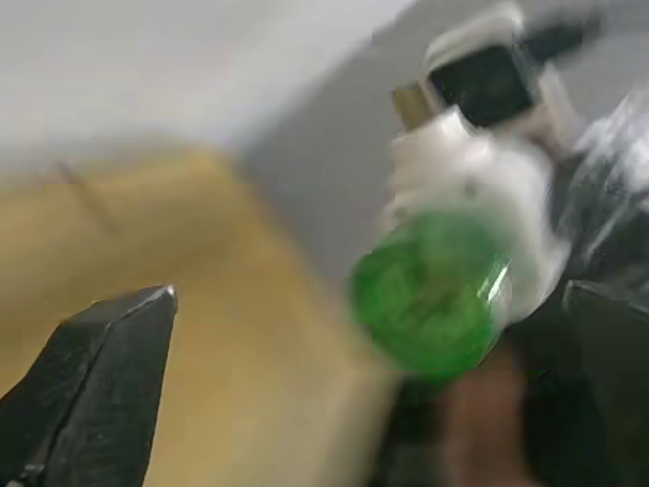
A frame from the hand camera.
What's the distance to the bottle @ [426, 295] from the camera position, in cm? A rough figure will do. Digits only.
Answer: 17
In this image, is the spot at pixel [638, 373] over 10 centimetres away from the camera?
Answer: No.
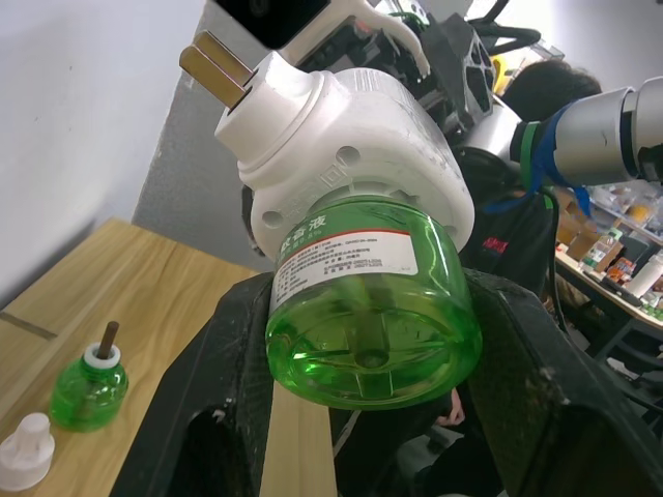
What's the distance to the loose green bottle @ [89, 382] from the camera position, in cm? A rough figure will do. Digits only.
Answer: 26
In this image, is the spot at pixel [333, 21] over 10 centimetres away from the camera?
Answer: Yes.
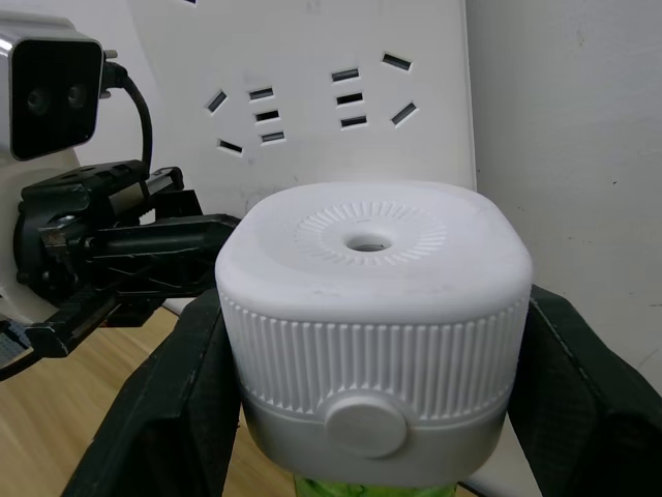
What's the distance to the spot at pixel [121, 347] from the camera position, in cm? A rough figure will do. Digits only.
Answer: 47
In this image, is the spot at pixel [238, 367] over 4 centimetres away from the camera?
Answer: Yes.
